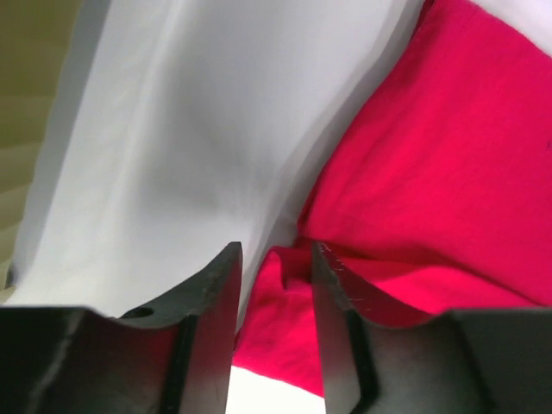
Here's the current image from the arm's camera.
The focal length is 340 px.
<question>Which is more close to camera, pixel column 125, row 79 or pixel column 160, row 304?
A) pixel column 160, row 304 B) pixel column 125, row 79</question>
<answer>A</answer>
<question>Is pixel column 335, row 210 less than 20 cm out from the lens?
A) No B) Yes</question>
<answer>B</answer>
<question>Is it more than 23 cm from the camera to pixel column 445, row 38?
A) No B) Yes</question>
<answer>A</answer>
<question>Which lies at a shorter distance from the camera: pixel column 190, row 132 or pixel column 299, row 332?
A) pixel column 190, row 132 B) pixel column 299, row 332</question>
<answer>A</answer>
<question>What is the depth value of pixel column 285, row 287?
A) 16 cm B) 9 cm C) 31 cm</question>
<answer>A</answer>
